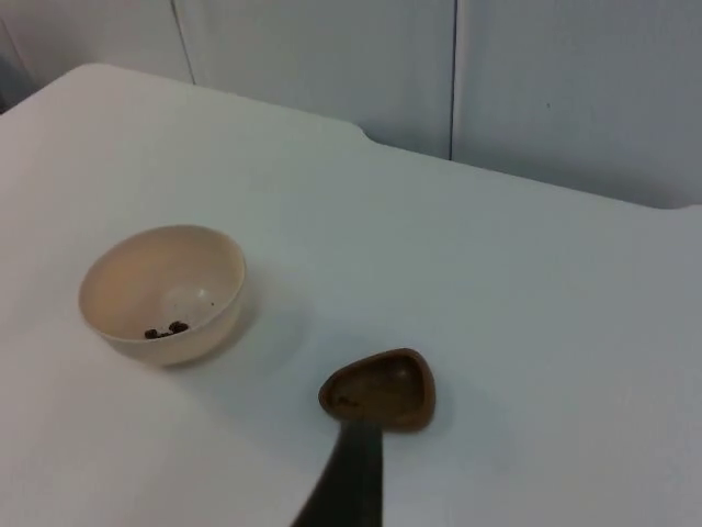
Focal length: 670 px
Prompt: What's the depth of the spot at pixel [86, 292] in this frame?
Response: 58.6 cm

Prompt: Depth ordering question: the cup at [381, 389] in front of the bowl at [166, 290] relative to the camera? (yes/no)
Response: yes

Prompt: In three-dimensional space, how far apart are the bowl at [166, 290] and the cup at [381, 389]?
Response: 24.5 cm

Prompt: How far apart are the spot at pixel [86, 292] and the spot at pixel [542, 495] in real space, point to point?
Response: 40.9 cm

Prompt: The spot at pixel [553, 154] and the spot at pixel [239, 105]: which one is nearer to the camera?
Response: the spot at pixel [553, 154]

Prompt: From where this photo was taken, how far away is the spot at pixel [649, 417]?
Response: 53.2 cm

Prompt: Depth estimate for the spot at pixel [568, 450], please.
Response: 51.7 cm

Prompt: Estimate depth: the spot at pixel [542, 495].
Response: 49.2 cm

